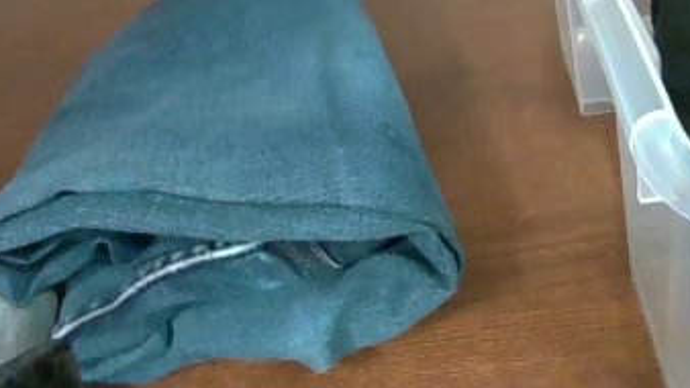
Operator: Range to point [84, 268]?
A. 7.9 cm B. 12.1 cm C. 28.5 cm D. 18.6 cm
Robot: C
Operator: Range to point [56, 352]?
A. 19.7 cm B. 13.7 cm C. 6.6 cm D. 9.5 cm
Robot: D
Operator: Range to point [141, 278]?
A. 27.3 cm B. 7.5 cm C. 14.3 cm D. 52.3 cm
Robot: A
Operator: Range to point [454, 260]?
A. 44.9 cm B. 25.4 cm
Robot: B
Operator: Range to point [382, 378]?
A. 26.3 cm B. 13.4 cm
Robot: A
